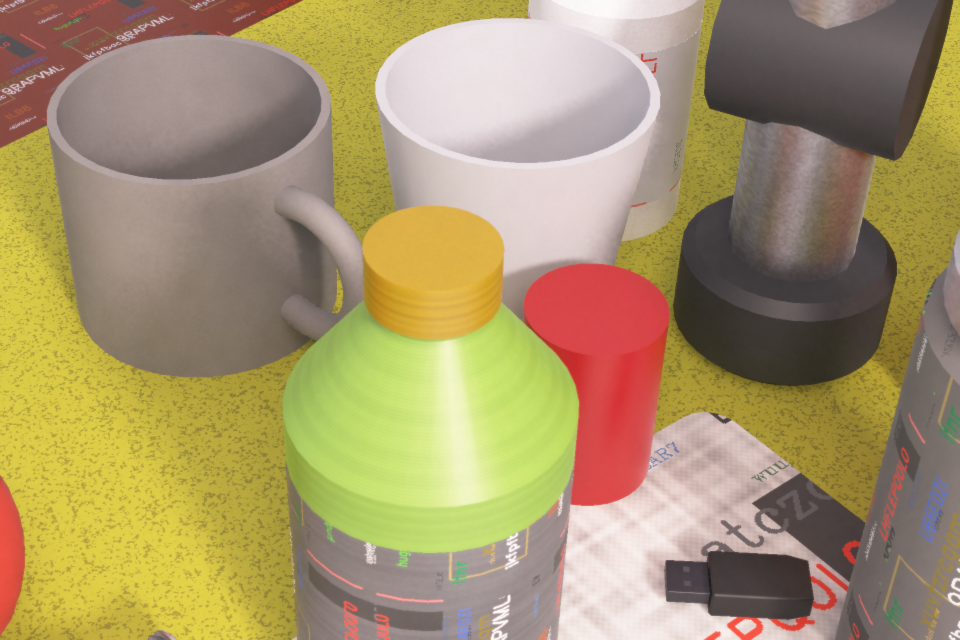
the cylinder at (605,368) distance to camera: 17.5 inches
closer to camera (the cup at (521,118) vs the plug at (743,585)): the plug
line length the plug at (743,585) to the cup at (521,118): 7.0 inches
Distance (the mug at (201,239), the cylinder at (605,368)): 5.2 inches
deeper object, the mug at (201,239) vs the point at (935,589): the mug at (201,239)
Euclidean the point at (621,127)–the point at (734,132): 5.8 inches
